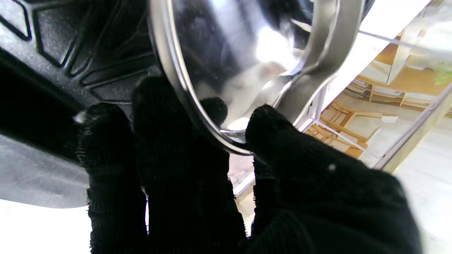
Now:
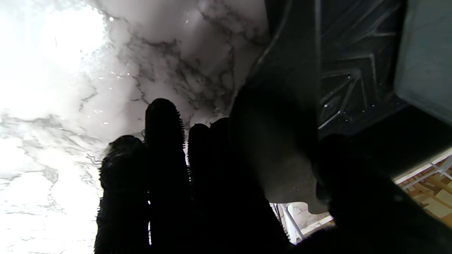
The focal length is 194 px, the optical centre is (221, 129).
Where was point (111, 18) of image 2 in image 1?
out of view
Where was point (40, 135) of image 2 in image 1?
out of view
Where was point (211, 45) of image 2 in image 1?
out of view
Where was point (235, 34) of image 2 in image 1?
out of view
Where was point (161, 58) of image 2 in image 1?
out of view
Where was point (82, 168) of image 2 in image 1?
out of view
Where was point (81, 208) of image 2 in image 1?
out of view
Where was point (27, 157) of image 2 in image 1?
out of view
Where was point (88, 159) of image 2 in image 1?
out of view
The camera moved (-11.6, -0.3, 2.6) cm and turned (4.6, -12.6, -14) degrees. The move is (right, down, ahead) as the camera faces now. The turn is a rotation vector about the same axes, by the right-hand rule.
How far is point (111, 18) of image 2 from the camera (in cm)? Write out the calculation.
Same point in image 1: out of view, so can't triangulate
Estimated depth ~ 8.5 cm
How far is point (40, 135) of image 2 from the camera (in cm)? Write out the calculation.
Same point in image 1: out of view, so can't triangulate
Estimated depth ~ 10.8 cm
